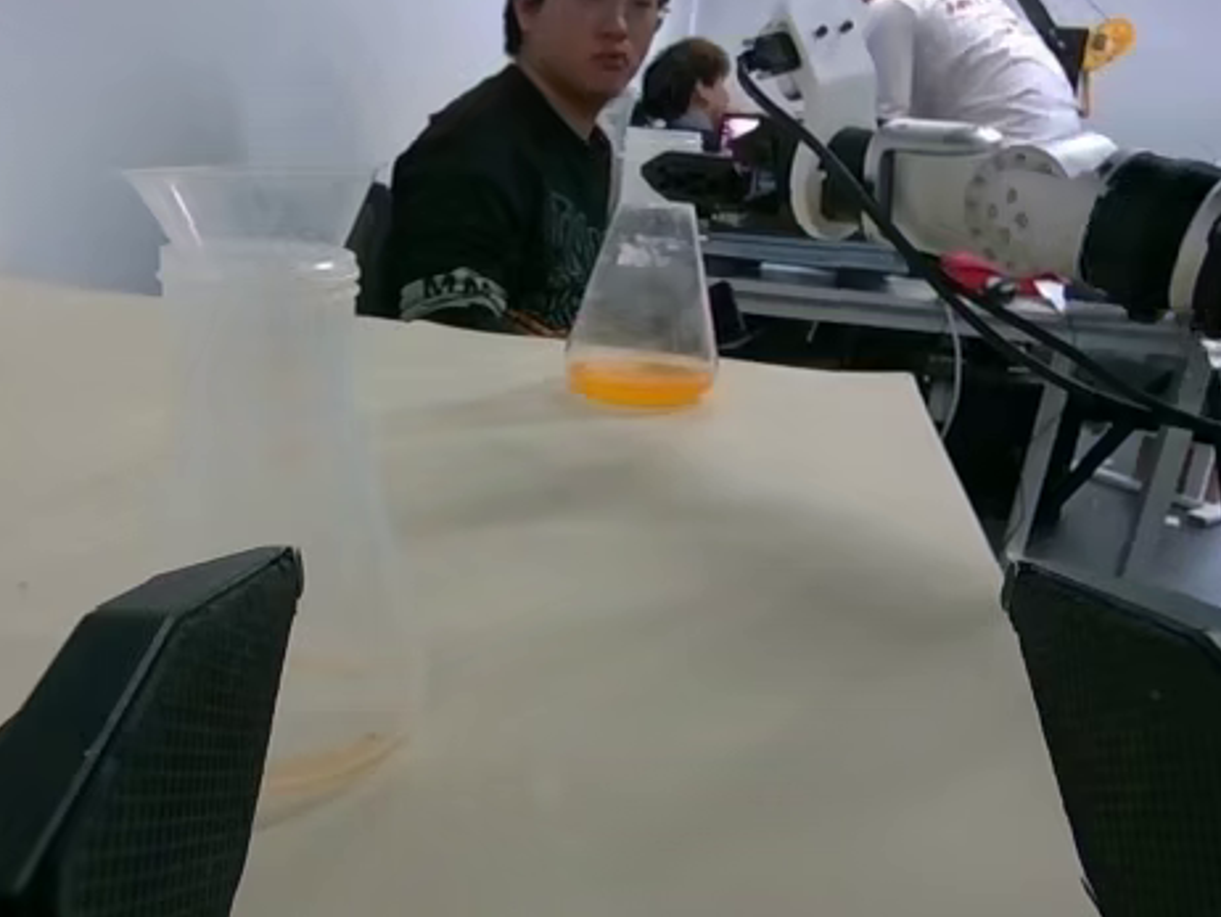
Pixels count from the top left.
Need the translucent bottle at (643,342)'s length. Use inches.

4.4

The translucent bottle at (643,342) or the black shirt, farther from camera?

black shirt

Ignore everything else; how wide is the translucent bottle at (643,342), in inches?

2.8

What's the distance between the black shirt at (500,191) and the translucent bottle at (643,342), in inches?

18.7

